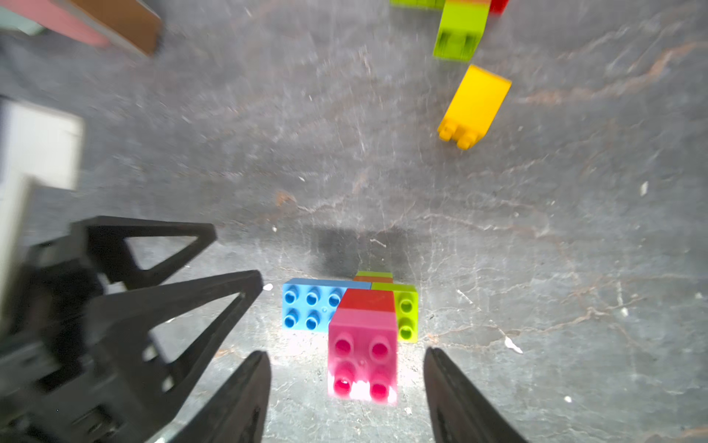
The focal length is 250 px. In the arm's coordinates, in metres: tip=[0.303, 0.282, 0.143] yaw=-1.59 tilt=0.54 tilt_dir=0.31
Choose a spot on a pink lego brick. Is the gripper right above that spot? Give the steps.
Pink lego brick: at (362, 356)
Spot straight below the gripper: (354, 344)
Error right in the image ≈ 0.004 m
Error up in the image ≈ -0.005 m
Image right, in the arm's axes = (cos(yaw), sin(yaw)) = (cos(-1.59), sin(-1.59)) = (-0.019, -1.000)
Image up, in the arm's axes = (-sin(yaw), cos(yaw)) = (1.000, -0.019)
Move = error right × image right + error up × image up = 0.004 × (-0.019, -1.000) + (-0.005) × (1.000, -0.019) = (-0.005, -0.004) m
Target = tip + move = (0.303, 0.282) + (-0.005, -0.004) = (0.298, 0.278) m
Distance to move = √((-0.005)² + (-0.004)²) = 0.006 m
Lined up (within 0.02 m)? 0.006 < 0.02, so yes
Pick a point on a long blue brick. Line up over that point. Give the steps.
Long blue brick: at (311, 297)
Spot straight below the gripper: (354, 344)
Error right in the image ≈ -0.041 m
Error up in the image ≈ 0.003 m
Image right, in the arm's axes = (cos(yaw), sin(yaw)) = (cos(-1.59), sin(-1.59)) = (-0.019, -1.000)
Image up, in the arm's axes = (-sin(yaw), cos(yaw)) = (1.000, -0.019)
Move = error right × image right + error up × image up = -0.041 × (-0.019, -1.000) + 0.003 × (1.000, -0.019) = (0.004, 0.041) m
Target = tip + move = (0.303, 0.282) + (0.004, 0.041) = (0.307, 0.323) m
Distance to move = √(0.004² + 0.041²) = 0.041 m
Already lined up (within 0.02 m)? 0.041 ≥ 0.02, so no
